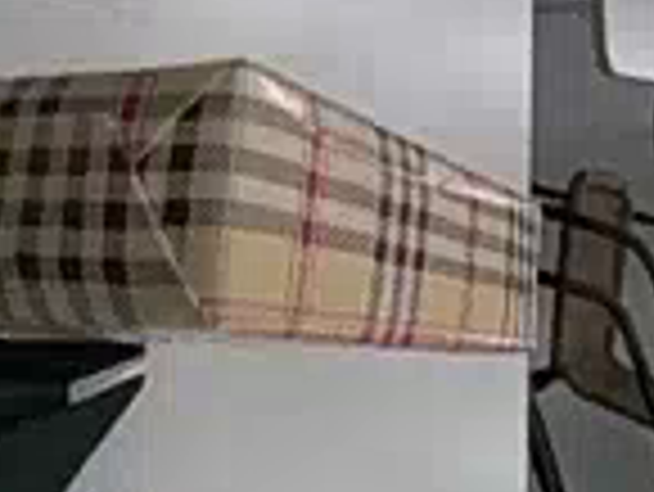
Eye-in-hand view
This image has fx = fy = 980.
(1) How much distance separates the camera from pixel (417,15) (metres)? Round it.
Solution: 0.38 m
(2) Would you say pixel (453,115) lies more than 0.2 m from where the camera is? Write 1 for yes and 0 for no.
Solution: 1
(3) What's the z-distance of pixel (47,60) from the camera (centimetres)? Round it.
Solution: 23 cm
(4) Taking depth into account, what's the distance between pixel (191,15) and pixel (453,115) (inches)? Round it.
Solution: 7 in
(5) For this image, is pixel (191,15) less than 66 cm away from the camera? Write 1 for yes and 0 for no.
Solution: 1
